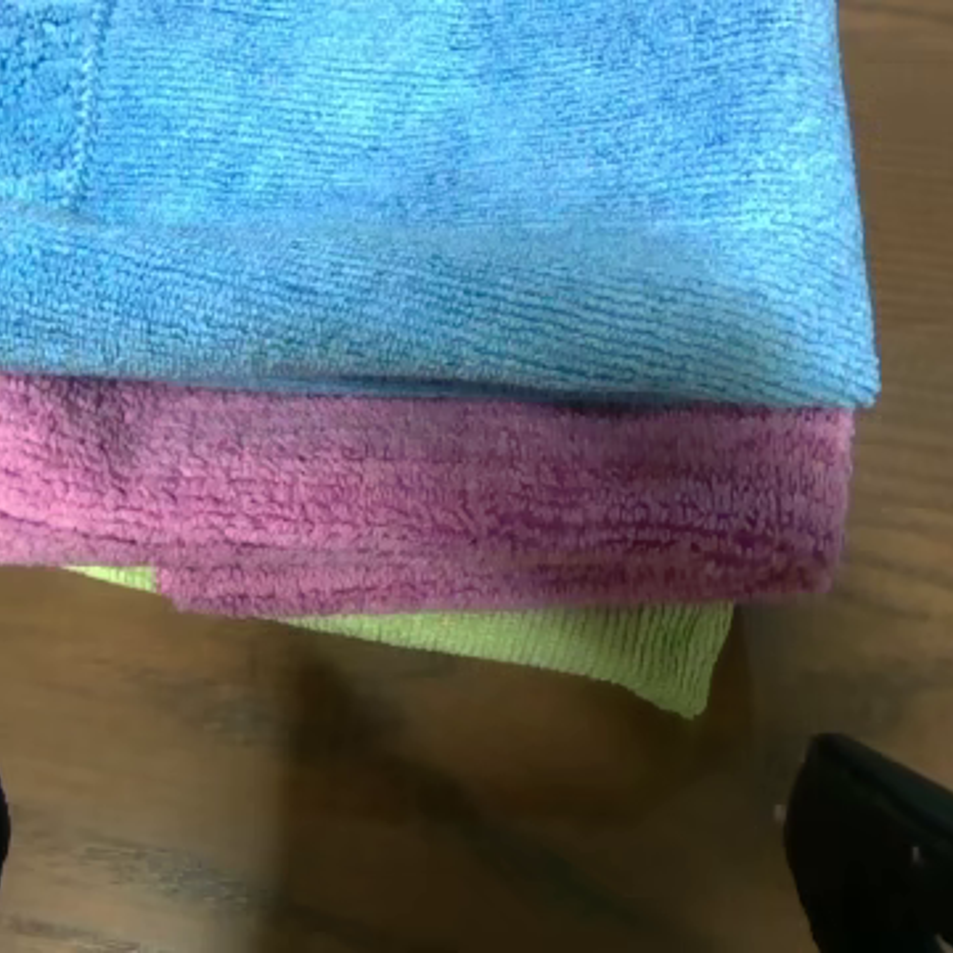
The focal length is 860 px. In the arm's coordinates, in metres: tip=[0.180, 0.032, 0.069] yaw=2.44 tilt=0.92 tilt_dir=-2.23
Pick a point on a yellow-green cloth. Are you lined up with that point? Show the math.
Yellow-green cloth: pixel (647, 649)
Where the gripper would land if it went straight down: (395, 837)
Offset right in the image ≈ 0.048 m
Offset up in the image ≈ 0.031 m
Image right, in the arm's axes = (cos(yaw), sin(yaw)) = (cos(2.44), sin(2.44)) = (-0.764, 0.645)
Image up, in the arm's axes = (-sin(yaw), cos(yaw)) = (-0.645, -0.764)
Move = offset right × image right + offset up × image up = 0.048 × (-0.764, 0.645) + 0.031 × (-0.645, -0.764) = (-0.057, 0.007) m
New position = tip + move = (0.180, 0.032) + (-0.057, 0.007) = (0.123, 0.039) m
Distance to move = √((-0.057)² + 0.007²) = 0.057 m
Lined up (within 0.02 m)? 0.057 ≥ 0.02, so no
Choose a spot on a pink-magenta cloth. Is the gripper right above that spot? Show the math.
Pink-magenta cloth: pixel (300, 504)
Where the gripper would land if it went straight down: (395, 837)
Offset right in the image ≈ -0.014 m
Offset up in the image ≈ 0.048 m
Image right, in the arm's axes = (cos(yaw), sin(yaw)) = (cos(2.44), sin(2.44)) = (-0.764, 0.645)
Image up, in the arm's axes = (-sin(yaw), cos(yaw)) = (-0.645, -0.764)
Move = offset right × image right + offset up × image up = -0.014 × (-0.764, 0.645) + 0.048 × (-0.645, -0.764) = (-0.020, -0.046) m
New position = tip + move = (0.180, 0.032) + (-0.020, -0.046) = (0.160, -0.014) m
Distance to move = √((-0.020)² + (-0.046)²) = 0.050 m
Lined up (within 0.02 m)? 0.050 ≥ 0.02, so no
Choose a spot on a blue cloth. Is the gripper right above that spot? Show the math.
Blue cloth: pixel (453, 197)
Where the gripper would land if it went straight down: (395, 837)
Offset right in the image ≈ 0.012 m
Offset up in the image ≈ 0.093 m
Image right, in the arm's axes = (cos(yaw), sin(yaw)) = (cos(2.44), sin(2.44)) = (-0.764, 0.645)
Image up, in the arm's axes = (-sin(yaw), cos(yaw)) = (-0.645, -0.764)
Move = offset right × image right + offset up × image up = 0.012 × (-0.764, 0.645) + 0.093 × (-0.645, -0.764) = (-0.069, -0.063) m
New position = tip + move = (0.180, 0.032) + (-0.069, -0.063) = (0.111, -0.031) m
Distance to move = √((-0.069)² + (-0.063)²) = 0.093 m
Lined up (within 0.02 m)? 0.093 ≥ 0.02, so no
